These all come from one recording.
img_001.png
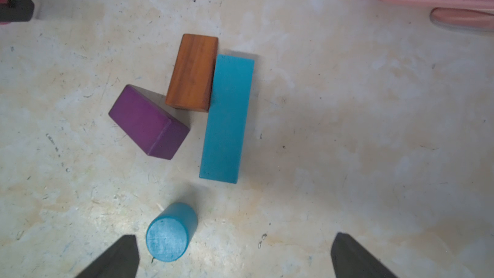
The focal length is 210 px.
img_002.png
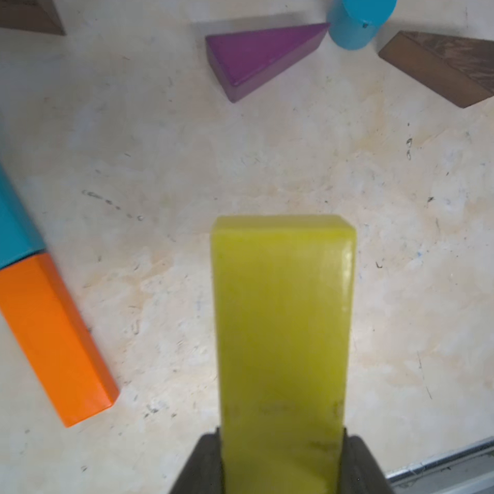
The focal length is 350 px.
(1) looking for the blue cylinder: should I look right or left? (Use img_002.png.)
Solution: right
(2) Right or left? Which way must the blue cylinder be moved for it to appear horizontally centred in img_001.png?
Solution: right
